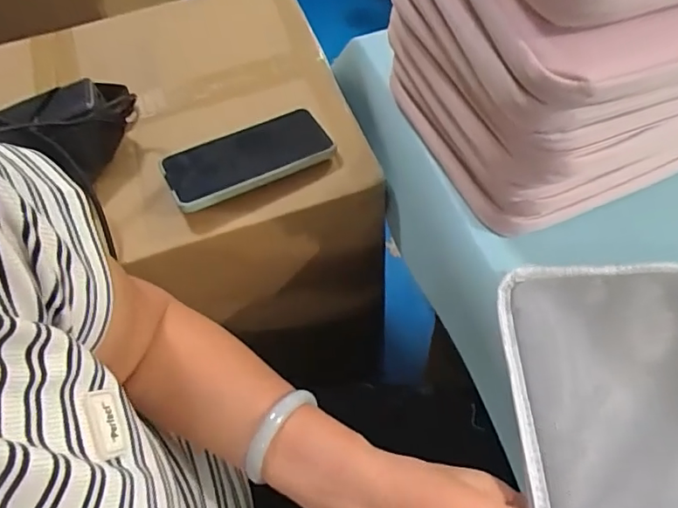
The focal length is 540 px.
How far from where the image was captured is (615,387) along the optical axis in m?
0.35

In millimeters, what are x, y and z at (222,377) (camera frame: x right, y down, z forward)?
(-79, 84, 368)

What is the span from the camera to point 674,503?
0.32 meters

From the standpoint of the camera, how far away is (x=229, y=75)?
631 millimetres

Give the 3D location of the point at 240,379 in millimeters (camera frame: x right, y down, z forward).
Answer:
(-66, 85, 367)

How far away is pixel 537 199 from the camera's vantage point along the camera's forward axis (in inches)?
15.71

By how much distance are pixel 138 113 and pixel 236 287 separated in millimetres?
225

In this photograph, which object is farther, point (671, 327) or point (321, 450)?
point (671, 327)

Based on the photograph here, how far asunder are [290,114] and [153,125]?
0.504ft

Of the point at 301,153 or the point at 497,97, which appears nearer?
the point at 497,97

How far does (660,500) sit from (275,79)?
20.14 inches

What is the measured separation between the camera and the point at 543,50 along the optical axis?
28.9cm

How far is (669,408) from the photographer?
1.136 ft

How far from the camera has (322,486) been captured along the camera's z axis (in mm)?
328

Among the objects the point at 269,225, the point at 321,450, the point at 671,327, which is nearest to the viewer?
the point at 321,450

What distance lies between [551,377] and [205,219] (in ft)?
1.03

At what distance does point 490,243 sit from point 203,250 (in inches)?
10.03

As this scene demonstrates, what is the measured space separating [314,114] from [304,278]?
7.22 inches

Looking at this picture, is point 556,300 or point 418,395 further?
point 418,395

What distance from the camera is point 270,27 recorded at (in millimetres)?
640

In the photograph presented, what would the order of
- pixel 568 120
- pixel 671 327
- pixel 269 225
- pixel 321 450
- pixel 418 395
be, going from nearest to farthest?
pixel 568 120 < pixel 321 450 < pixel 671 327 < pixel 269 225 < pixel 418 395

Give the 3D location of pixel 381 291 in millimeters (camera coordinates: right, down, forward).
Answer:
(50, 44, 647)

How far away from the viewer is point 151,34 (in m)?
0.68
